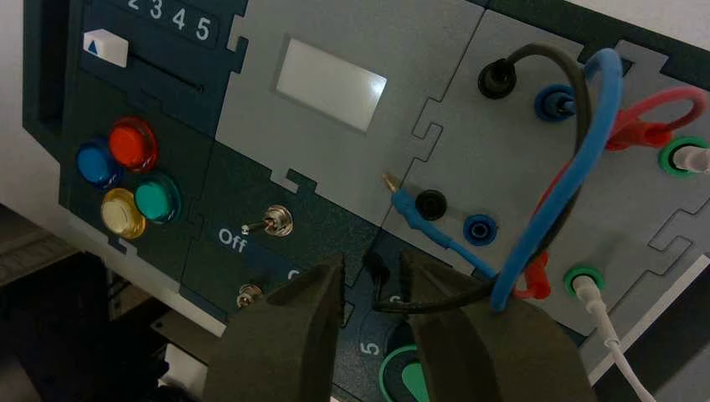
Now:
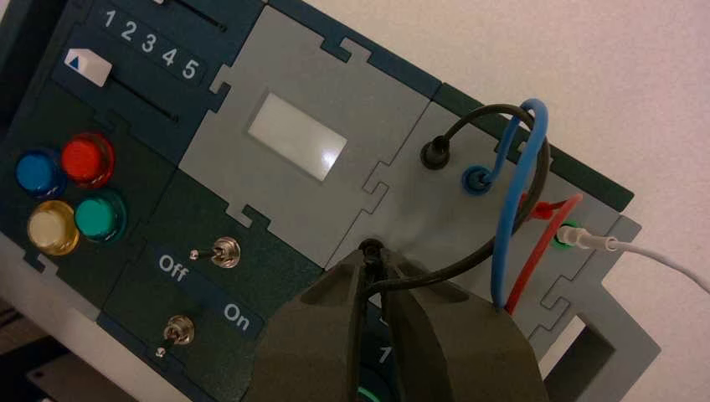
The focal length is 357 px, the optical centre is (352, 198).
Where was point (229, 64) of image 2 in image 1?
[241, 14]
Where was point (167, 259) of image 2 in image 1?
[225, 232]
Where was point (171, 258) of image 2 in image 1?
[228, 231]
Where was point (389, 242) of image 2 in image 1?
[450, 191]
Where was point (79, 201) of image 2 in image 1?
[135, 186]
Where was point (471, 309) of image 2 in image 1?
on the gripper
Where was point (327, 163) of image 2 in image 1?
[368, 110]
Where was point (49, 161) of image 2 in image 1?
[102, 151]
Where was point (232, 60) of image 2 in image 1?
[243, 8]
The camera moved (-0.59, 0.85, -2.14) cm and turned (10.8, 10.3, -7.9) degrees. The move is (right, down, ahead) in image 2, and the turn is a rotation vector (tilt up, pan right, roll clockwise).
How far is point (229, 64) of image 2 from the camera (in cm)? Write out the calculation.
Match in image 1: (241, 14)
Lens distortion: small
Corrected for the turn = (241, 14) rotated by (-10.8, -10.3, 7.9) degrees = (201, 66)
Disparity in x = 201 - 229 = -28 px
Pixels from centre = 201 - 352 = -151 px
Depth = (focal length × move right - pixels from centre × move ahead) / disparity = (357 × (-0.59) - (-151) × (-2.14)) / (-28) = (-210.63 - 323.14) / (-28) = -533.77 / (-28) = 19.1 cm
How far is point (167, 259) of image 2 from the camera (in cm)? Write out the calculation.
Match in image 1: (225, 232)
Lens distortion: small
Corrected for the turn = (225, 232) rotated by (-10.8, -10.3, 7.9) degrees = (132, 283)
Disparity in x = 132 - 167 = -35 px
Pixels from centre = 132 - 352 = -220 px
Depth = (focal length × move right - pixels from centre × move ahead) / disparity = (357 × (-0.59) - (-220) × (-2.14)) / (-35) = (-210.63 - 470.8) / (-35) = -681.43 / (-35) = 19.5 cm
